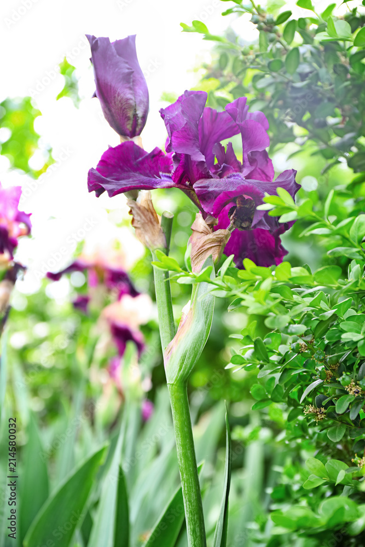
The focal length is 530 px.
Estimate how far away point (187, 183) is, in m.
0.317
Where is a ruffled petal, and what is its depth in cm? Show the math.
Position in the image: (130, 170)
Edges: (87, 176), (172, 164)
Size in the image = sqrt((172 - 87)^2 + (176 - 164)^2) = 86 px
Physical size ≈ 5.0 cm
Depth = focal length * physical size / size in the image = 530 * 5.0 / 86 = 30.8 cm
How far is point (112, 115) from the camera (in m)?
0.329
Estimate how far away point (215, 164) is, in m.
0.316
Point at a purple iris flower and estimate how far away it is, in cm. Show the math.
Position in the image: (209, 171)
Edges: (122, 143), (291, 223)
Size in the image = sqrt((291 - 122)^2 + (223 - 143)^2) = 187 px
Physical size ≈ 11.0 cm
Depth = focal length * physical size / size in the image = 530 * 11.0 / 187 = 31.2 cm
